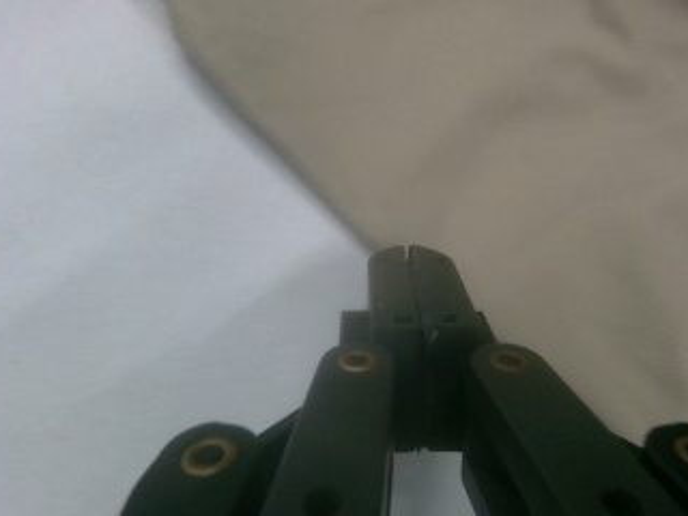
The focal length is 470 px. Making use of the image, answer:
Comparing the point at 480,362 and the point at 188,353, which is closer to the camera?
the point at 480,362

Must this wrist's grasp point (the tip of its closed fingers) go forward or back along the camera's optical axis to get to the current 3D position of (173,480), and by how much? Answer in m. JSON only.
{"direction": "back", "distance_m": 0.058}

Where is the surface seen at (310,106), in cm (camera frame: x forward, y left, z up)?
(12.2, 0.9, 3.9)

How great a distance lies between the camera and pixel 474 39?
0.146 m

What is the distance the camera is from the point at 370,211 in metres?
0.111

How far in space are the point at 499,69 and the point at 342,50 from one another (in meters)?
0.048

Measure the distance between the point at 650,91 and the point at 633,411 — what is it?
11.0 centimetres

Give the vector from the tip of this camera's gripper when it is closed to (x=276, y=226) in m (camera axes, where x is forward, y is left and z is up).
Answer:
(0.010, 0.032, 0.016)

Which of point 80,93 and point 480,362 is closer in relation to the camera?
point 480,362

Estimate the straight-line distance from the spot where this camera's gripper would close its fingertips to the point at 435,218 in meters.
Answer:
0.019

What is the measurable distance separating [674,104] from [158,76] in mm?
164

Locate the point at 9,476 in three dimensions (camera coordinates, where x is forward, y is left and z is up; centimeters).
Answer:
(10.0, 7.0, -4.6)

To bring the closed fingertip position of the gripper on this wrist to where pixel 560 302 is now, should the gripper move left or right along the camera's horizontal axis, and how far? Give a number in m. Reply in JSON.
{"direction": "right", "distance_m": 0.038}

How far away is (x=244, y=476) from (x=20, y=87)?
128mm

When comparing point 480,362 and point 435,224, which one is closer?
point 480,362

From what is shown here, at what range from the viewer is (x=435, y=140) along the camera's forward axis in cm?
12.3

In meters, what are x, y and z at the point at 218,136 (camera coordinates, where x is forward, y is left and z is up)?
(0.129, 0.034, 0.033)

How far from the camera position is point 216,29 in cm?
14.2

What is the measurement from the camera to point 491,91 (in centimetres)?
13.4

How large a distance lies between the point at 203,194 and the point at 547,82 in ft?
0.353

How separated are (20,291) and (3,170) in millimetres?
33

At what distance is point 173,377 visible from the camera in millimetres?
110

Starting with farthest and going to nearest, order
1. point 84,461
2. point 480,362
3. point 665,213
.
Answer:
point 665,213, point 84,461, point 480,362

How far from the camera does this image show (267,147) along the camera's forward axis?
0.371 ft

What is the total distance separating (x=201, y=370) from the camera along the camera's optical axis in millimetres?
111

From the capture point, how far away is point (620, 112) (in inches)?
5.65

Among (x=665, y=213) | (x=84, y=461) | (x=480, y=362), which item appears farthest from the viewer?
(x=665, y=213)
